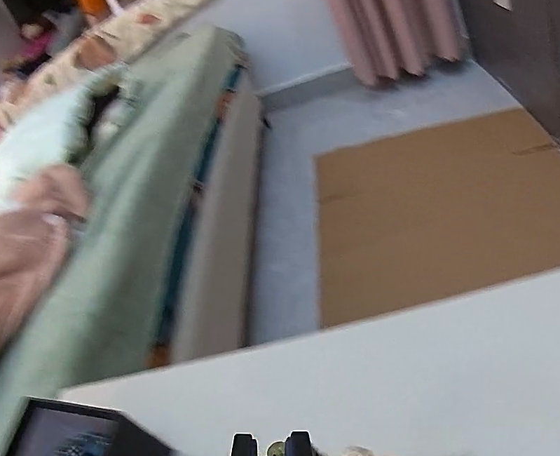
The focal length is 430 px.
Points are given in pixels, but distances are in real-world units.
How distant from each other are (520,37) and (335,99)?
78.6 cm

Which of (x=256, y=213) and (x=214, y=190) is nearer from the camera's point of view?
(x=214, y=190)

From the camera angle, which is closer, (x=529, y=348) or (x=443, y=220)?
(x=529, y=348)

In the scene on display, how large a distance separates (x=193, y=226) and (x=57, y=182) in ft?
0.865

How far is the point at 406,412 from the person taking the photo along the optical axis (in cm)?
20.6

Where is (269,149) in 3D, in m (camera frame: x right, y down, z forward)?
(-0.035, -0.280, 1.511)

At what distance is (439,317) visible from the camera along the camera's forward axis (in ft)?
0.790

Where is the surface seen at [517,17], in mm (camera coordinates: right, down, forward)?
(604, -596, 917)

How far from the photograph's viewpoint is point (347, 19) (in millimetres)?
1310

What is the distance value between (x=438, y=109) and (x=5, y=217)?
4.014 feet

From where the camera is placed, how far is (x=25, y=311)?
46.1 cm

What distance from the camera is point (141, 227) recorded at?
0.578m

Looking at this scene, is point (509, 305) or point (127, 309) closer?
point (509, 305)

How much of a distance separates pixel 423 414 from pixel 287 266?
81.9cm

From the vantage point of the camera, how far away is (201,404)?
0.865 ft

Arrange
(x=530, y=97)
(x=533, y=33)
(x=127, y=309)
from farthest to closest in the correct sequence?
(x=530, y=97)
(x=533, y=33)
(x=127, y=309)

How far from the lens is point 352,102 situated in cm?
153.9

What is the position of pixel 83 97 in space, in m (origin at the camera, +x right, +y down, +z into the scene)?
(-0.410, -0.301, 0.837)

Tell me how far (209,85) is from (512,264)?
81.5 centimetres

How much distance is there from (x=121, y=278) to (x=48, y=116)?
1.803ft

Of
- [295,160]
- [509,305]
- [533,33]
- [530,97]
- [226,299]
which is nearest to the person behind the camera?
[509,305]

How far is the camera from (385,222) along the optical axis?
3.275 ft

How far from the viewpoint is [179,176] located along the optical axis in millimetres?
745
